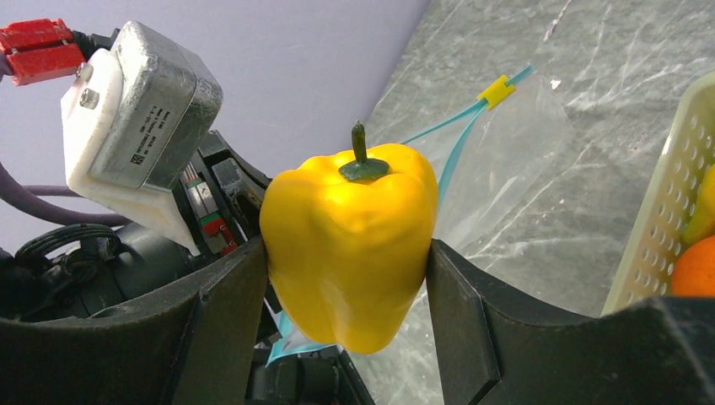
Looking at this photo, is point x=281, y=52 or point x=583, y=248 farther from where the picture was taken? Tell me briefly.
I'd go with point x=281, y=52.
When you look at this photo, can you tell me which of the two, point x=182, y=110 or point x=291, y=265, is positioned farther away from the camera that took it? Tell me briefly.
That would be point x=291, y=265.
distance camera point x=463, y=30
Tell me briefly.
I'd say 0.542 metres.
What's the camera depth reading for point x=44, y=28? Tell me briefly.
Depth: 0.112 metres.
Would point x=319, y=362 be more than 0.3 metres from the camera in this shot? Reply YES or NO.
YES.
How distant is point x=319, y=362 from point x=182, y=110? Tell me briefly.
Roughly 0.467 metres in a straight line.
